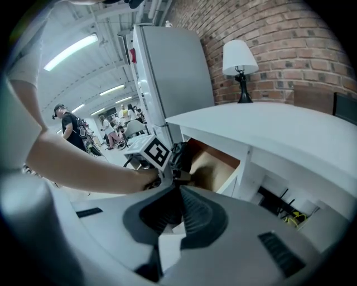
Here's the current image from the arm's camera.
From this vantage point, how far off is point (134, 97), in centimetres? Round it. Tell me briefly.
The estimated depth of point (134, 97) from the camera is 391 centimeters.
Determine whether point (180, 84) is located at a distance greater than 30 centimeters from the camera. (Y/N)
Y
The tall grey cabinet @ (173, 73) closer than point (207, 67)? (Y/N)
Y
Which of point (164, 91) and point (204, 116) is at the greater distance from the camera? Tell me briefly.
Seen from the camera, of point (164, 91) and point (204, 116) the further one is point (164, 91).
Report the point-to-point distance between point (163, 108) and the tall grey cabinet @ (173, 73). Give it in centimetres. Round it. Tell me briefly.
Between point (163, 108) and the tall grey cabinet @ (173, 73), the distance is 27 centimeters.
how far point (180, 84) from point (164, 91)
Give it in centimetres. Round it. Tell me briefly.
The segment joining point (180, 84) and point (164, 91) has a length of 14 centimeters.
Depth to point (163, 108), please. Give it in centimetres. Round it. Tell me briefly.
Point (163, 108) sits 54 centimeters from the camera.
